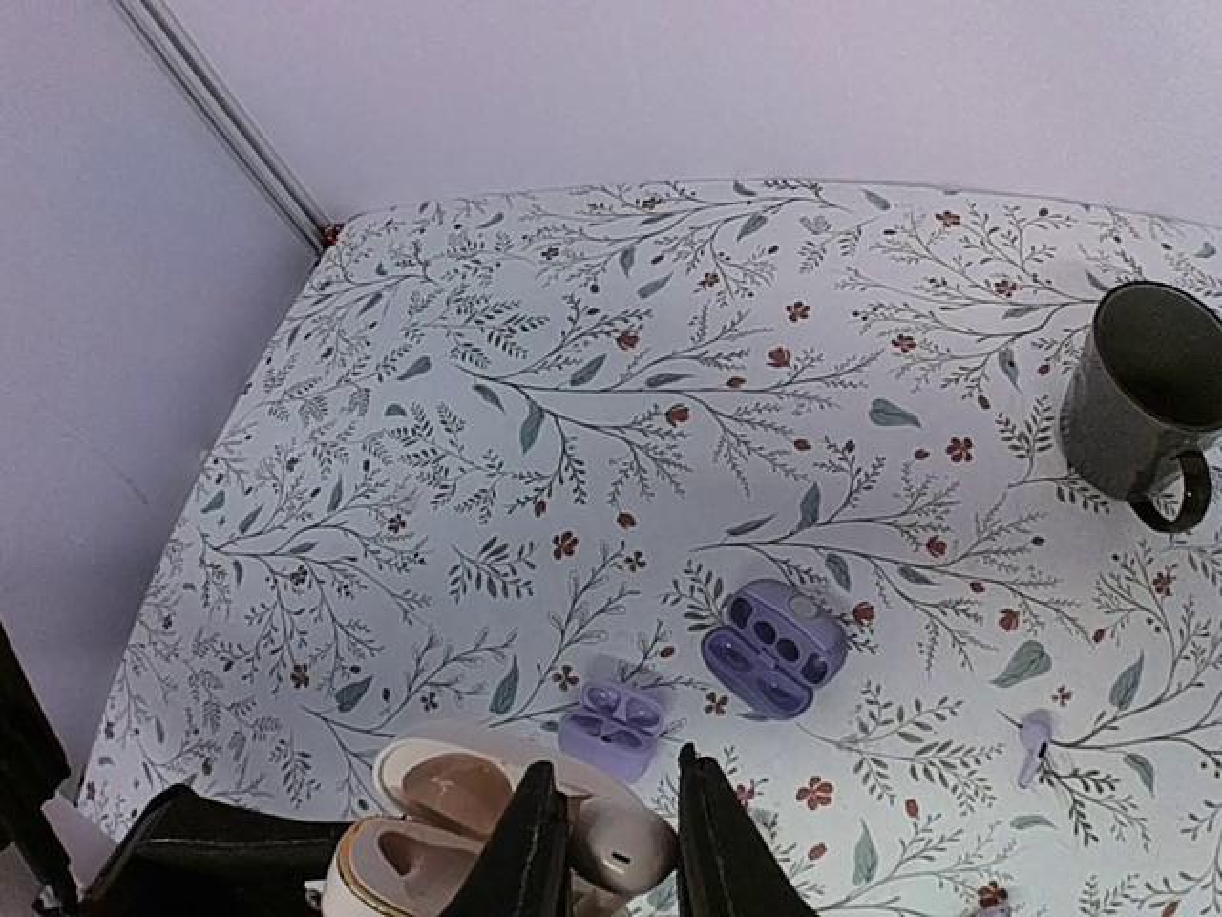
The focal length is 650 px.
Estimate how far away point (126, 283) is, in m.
0.490
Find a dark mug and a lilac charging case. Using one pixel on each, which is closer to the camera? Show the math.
Dark mug: at (1121, 390), depth: about 22.9 cm
Lilac charging case: at (774, 650), depth: about 29.4 cm
Depths: 22.9 < 29.4
Closer to the camera: dark mug
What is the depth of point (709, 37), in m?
0.389
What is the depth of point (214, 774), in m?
0.369
